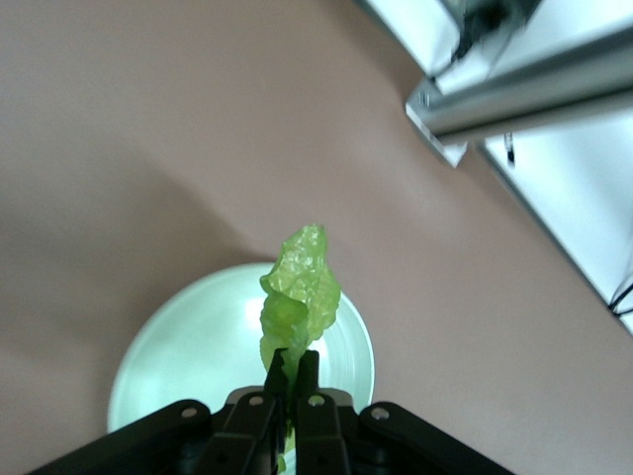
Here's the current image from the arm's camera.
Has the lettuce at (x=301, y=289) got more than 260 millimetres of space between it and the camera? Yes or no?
No.

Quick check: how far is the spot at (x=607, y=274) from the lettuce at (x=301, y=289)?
515 millimetres.

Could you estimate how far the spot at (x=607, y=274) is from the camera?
495 millimetres.

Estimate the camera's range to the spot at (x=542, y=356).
465 millimetres.

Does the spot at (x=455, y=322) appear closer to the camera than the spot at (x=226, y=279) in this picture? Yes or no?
No.

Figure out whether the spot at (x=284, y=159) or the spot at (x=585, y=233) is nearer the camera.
The spot at (x=284, y=159).

